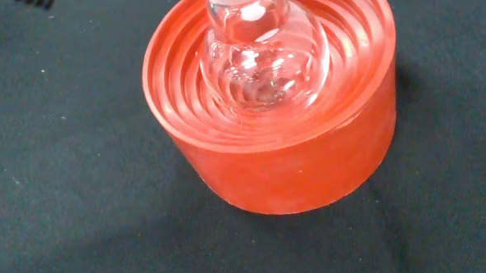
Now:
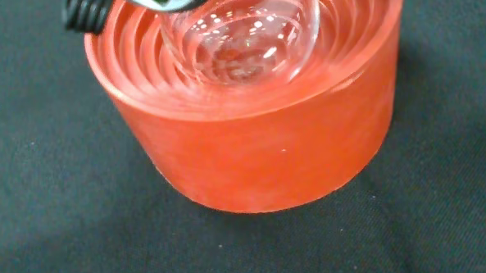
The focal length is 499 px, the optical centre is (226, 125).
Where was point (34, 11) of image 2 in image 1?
[90, 35]
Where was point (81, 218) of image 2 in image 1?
[142, 218]
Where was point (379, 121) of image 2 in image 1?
[380, 141]
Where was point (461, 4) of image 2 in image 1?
[459, 28]
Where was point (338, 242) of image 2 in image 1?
[347, 238]
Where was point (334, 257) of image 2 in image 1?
[344, 251]
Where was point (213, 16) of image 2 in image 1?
[243, 63]
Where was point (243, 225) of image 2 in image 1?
[271, 224]
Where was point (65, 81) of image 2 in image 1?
[121, 100]
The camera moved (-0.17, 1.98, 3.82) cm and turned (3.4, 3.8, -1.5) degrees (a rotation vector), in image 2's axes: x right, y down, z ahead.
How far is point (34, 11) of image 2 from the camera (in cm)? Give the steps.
Same point in image 1: (90, 35)
Lens distortion: small
Corrected for the turn = (90, 35) rotated by (-3.4, -3.8, 1.5) degrees = (57, 60)
Disparity in y = 60 − 11 = 49 px
Pixels from centre = 60 − 125 = -65 px
Depth = (focal length × move down − pixels from centre × move ahead) / disparity = (499 × 1.98 − (-65) × 3.82) / 49 = (988.02 − (-248.3)) / 49 = 1236.32 / 49 = 25.2 cm
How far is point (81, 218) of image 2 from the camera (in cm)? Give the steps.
Same point in image 1: (142, 218)
Lens distortion: small
Corrected for the turn = (142, 218) rotated by (-3.4, -3.8, 1.5) degrees = (103, 248)
Disparity in y = 248 − 218 = 30 px
Pixels from centre = 248 − 125 = 123 px
Depth = (focal length × move down − pixels from centre × move ahead) / disparity = (499 × 1.98 − 123 × 3.82) / 30 = (988.02 − 469.86) / 30 = 518.16 / 30 = 17.3 cm
